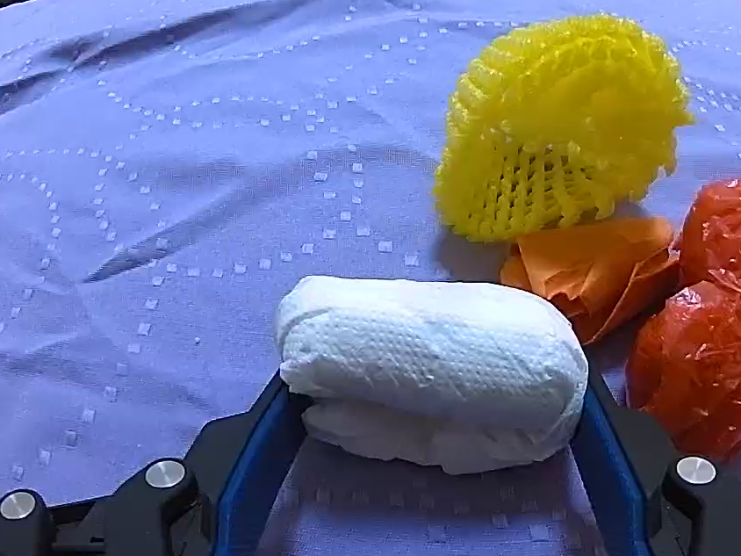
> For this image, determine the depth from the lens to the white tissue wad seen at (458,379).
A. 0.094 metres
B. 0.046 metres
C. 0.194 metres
A
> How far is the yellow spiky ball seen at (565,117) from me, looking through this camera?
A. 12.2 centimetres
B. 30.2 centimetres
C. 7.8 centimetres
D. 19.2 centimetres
A
